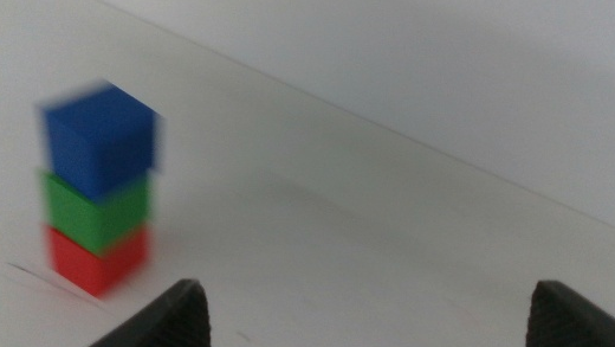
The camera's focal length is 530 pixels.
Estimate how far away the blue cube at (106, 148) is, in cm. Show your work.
Real span ~ 6.5 cm
Edge pixels: (86, 93), (120, 187)
Apparent span = sqrt((120 - 86)**2 + (187 - 93)**2) = 100 px
Depth = focal length * real span / apparent span = 530 * 6.5 / 100 = 34.5 cm
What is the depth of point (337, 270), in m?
0.482
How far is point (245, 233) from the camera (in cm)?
48.9
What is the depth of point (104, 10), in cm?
70.6
